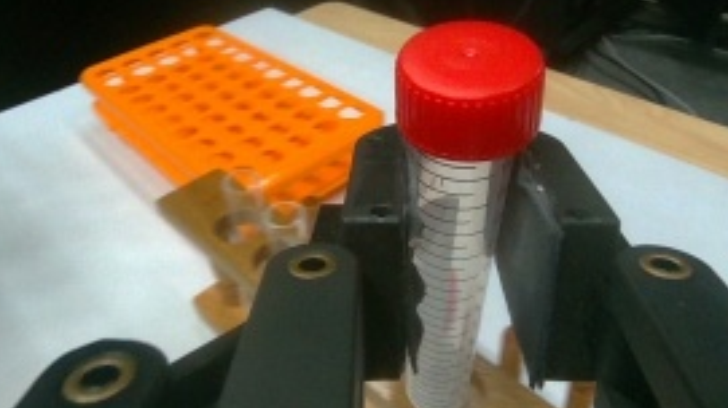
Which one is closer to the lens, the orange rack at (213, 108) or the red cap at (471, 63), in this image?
Going with the red cap.
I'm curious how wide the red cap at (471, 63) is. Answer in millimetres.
Around 17 millimetres, I'd say.
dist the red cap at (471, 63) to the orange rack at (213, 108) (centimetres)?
I'd say 36.9 centimetres.
